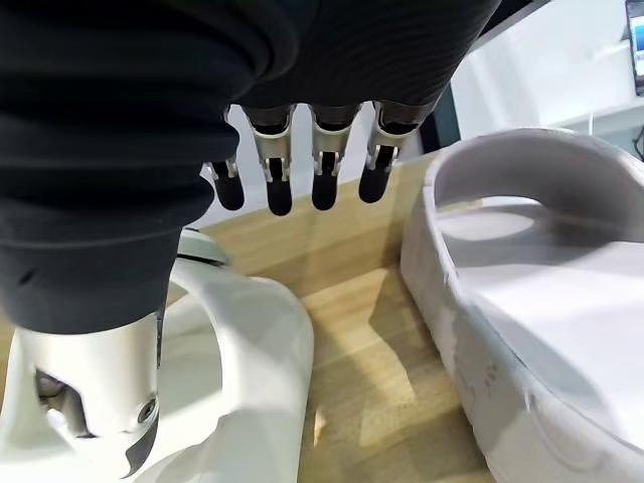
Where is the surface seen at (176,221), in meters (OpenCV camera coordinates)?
(-0.024, -0.006, 0.058)

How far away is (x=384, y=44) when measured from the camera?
0.067 m

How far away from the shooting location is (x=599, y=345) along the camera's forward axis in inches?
4.24

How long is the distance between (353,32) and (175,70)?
3.8 centimetres

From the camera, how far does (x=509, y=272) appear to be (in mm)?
134

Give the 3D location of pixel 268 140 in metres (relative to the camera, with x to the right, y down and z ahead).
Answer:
(-0.015, -0.048, 0.131)

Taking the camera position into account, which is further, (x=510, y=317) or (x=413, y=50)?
(x=510, y=317)

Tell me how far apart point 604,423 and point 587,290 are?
5.3cm

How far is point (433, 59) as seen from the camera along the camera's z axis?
0.074m

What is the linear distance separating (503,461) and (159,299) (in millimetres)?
106

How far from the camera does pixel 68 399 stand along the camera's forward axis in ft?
0.219

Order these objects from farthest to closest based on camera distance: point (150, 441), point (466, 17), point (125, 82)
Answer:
point (150, 441) → point (466, 17) → point (125, 82)

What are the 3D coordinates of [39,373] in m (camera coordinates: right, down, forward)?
(-0.054, 0.024, 0.064)

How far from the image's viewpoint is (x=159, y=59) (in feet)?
0.140

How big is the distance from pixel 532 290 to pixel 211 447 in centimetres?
13.0

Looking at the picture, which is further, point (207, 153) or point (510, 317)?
point (510, 317)

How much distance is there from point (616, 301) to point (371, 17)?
0.437 feet

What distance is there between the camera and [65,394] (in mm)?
66

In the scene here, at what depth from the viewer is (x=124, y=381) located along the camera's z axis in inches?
2.76

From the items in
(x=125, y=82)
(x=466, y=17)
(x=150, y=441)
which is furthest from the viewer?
(x=150, y=441)

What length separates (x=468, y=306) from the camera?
0.093 m

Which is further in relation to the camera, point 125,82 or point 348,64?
point 348,64

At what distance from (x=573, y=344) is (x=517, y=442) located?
49mm
